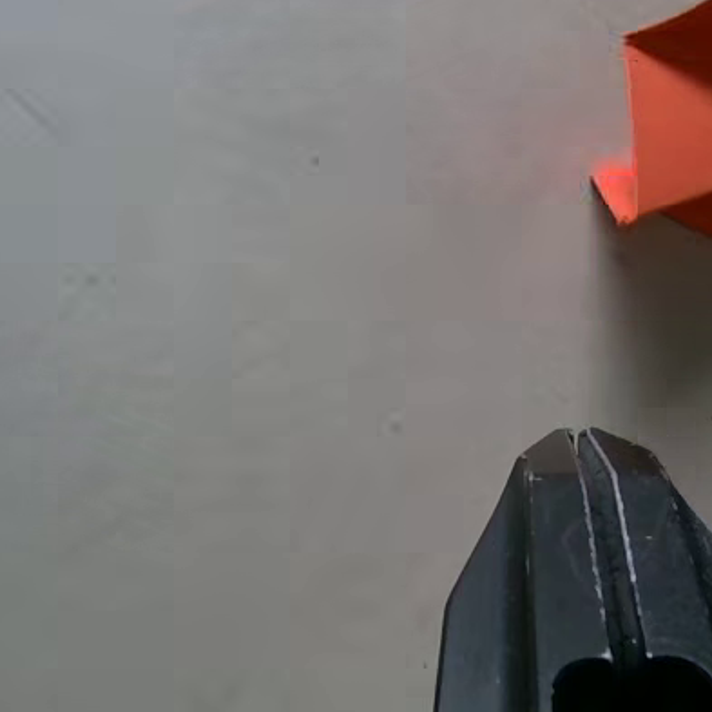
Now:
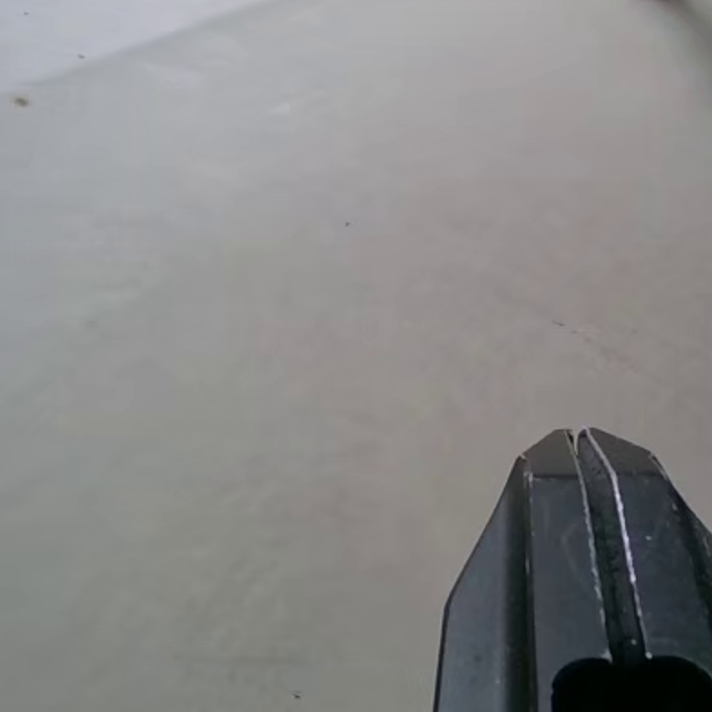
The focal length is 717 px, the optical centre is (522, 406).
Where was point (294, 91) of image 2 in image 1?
out of view
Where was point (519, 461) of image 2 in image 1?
on the gripper
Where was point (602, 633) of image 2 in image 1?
on the gripper
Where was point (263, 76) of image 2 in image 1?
out of view
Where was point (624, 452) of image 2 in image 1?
on the gripper
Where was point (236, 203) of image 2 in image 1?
out of view
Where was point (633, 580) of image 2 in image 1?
on the gripper
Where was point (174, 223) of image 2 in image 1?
out of view
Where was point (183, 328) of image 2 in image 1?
out of view
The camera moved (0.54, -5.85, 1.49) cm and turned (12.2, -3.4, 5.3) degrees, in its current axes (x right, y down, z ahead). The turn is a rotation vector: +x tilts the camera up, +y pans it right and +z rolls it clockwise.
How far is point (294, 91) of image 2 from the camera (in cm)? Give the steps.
Match in image 1: out of view, so can't triangulate
Depth by eye ≈ 25.0 cm
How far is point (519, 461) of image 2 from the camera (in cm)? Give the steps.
Match in image 1: it moves with the camera, so can't triangulate
Depth by eye ≈ 8.4 cm
